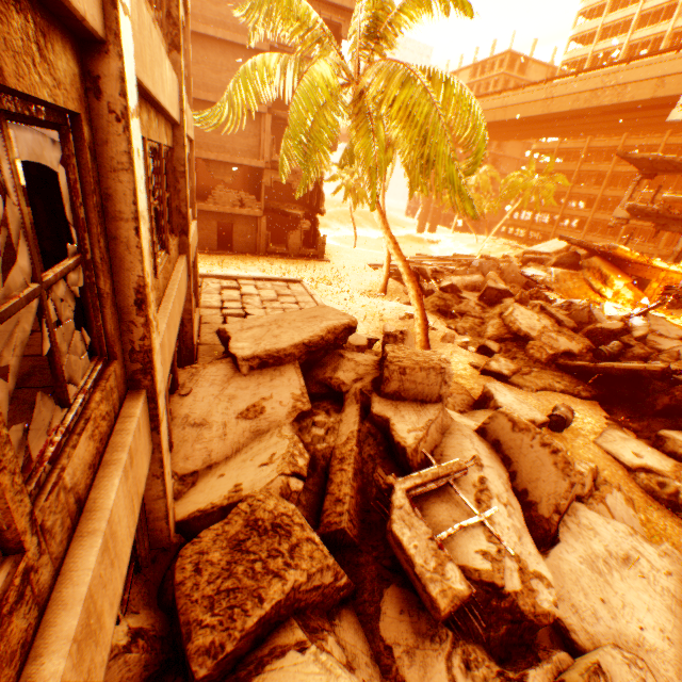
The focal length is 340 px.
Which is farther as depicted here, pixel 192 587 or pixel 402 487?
pixel 402 487

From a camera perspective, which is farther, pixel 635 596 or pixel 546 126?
pixel 546 126

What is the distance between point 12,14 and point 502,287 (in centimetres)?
1874

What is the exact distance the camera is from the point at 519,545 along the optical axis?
4203mm

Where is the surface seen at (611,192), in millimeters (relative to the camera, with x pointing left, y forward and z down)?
(-36515, 46094, -20094)

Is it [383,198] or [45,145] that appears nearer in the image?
[45,145]

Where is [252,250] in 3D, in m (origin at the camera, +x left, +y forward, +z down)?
(6.60, 25.28, -6.68)

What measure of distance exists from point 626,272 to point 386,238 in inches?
843

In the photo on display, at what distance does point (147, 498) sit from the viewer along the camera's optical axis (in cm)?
341

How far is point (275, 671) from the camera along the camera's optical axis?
252 centimetres

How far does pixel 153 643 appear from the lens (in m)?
2.80

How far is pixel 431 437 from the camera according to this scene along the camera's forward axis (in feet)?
17.6

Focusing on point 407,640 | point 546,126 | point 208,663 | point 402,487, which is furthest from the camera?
point 546,126

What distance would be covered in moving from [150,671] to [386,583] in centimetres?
233

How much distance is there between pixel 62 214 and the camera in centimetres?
206

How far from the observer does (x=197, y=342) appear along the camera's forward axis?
1086 centimetres

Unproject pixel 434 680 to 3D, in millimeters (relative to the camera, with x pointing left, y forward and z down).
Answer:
(-852, 3115, 3101)

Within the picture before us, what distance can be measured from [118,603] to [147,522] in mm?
1666

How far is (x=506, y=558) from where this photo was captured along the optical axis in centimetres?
384

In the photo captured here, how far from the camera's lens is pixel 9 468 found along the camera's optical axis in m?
1.20

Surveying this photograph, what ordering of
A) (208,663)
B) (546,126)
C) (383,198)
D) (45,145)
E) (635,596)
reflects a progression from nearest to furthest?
(45,145)
(208,663)
(635,596)
(383,198)
(546,126)

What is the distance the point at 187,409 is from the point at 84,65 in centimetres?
528

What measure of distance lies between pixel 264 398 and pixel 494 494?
4039 millimetres
